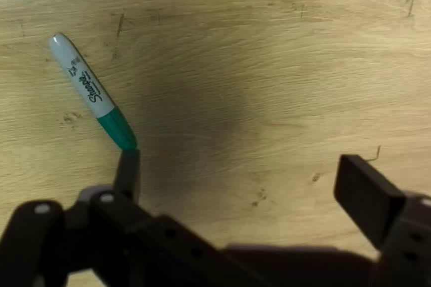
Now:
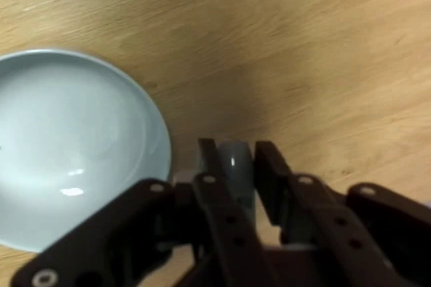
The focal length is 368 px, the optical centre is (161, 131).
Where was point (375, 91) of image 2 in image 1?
hidden
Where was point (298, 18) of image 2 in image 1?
[67, 178]
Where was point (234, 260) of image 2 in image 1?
on the gripper
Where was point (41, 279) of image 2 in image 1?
on the gripper
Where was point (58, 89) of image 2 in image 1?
out of view
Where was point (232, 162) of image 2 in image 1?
moved
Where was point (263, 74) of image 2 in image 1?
hidden
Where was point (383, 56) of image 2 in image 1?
hidden
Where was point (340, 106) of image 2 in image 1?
hidden
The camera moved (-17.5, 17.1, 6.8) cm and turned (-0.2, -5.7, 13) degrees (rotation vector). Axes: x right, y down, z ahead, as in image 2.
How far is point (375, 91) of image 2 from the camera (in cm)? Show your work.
Same point in image 1: hidden, so can't triangulate
Depth by eye ≈ 38.6 cm
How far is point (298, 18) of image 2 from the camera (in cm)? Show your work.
Same point in image 1: (67, 178)
Lens distortion: small
Corrected for the turn = (67, 178) rotated by (0.2, 5.7, -13) degrees = (117, 191)
Parallax in x = 117 - 298 = -181 px
Pixels from centre = 117 - 161 = -44 px
Depth = (focal length * move right - pixels from centre * move ahead) / parallax = (368 * (-17.5) - (-44) * 6.8) / (-181) = (-6440 - (-299.2)) / (-181) = -6140.8 / (-181) = 33.9 cm
